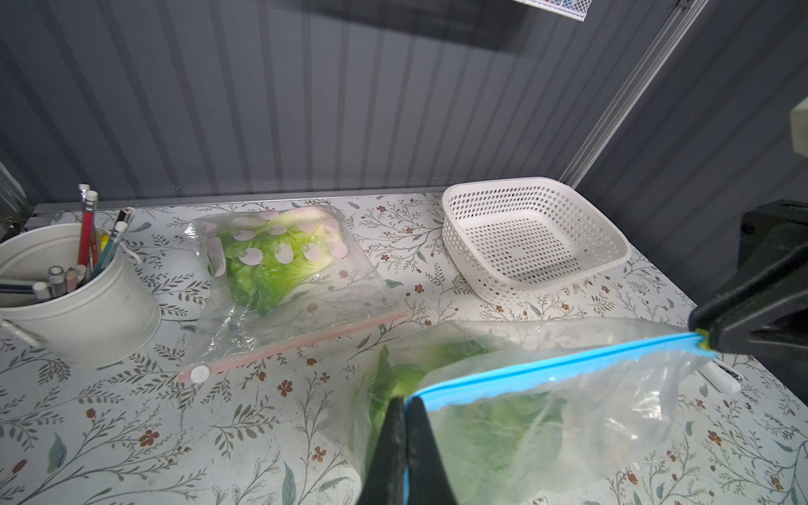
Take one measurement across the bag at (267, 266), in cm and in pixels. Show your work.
True size ≈ 18.4 cm
Edges: (250, 212), (293, 348)
Size in the image = √((293 - 250)² + (348 - 212)²) = 143 px
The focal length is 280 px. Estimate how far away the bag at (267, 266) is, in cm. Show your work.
Depth = focal length · true size / size in the image = 280 · 18.4 / 143 = 36.0 cm
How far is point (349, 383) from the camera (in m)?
0.356
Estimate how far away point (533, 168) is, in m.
0.804
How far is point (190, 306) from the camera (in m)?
0.374
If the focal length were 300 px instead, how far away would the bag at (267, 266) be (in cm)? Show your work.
Depth = focal length · true size / size in the image = 300 · 18.4 / 143 = 38.6 cm
